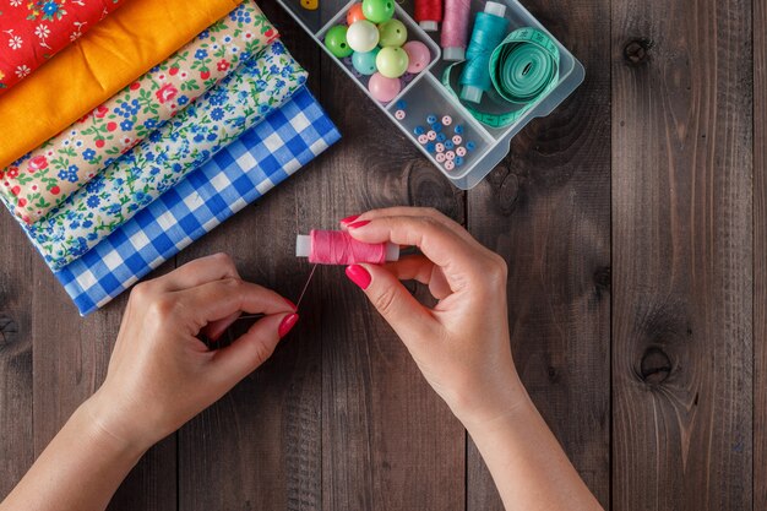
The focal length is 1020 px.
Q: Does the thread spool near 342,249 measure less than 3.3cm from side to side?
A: yes
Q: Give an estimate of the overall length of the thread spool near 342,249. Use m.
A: about 0.066m
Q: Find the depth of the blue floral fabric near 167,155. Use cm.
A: about 68.2cm
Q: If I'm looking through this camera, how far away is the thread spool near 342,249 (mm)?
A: about 654mm
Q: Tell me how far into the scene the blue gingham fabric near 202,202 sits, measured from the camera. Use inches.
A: about 27.5in
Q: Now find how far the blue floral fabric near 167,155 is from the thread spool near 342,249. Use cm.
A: about 13.7cm
